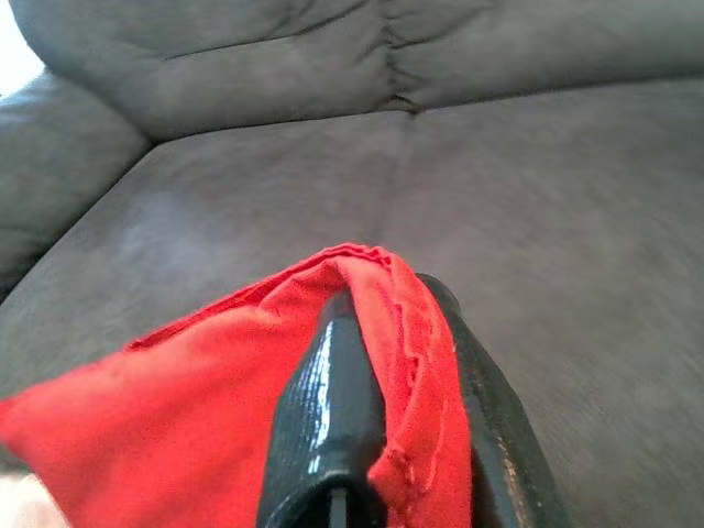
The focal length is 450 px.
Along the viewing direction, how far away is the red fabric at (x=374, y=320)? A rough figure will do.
67 millimeters
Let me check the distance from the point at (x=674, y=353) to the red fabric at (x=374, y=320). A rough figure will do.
316 millimeters
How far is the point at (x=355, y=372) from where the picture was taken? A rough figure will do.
60 millimeters
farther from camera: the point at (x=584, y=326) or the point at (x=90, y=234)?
the point at (x=90, y=234)
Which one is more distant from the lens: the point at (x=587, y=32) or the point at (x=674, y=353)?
the point at (x=587, y=32)
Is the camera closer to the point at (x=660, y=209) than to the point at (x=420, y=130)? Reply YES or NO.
YES
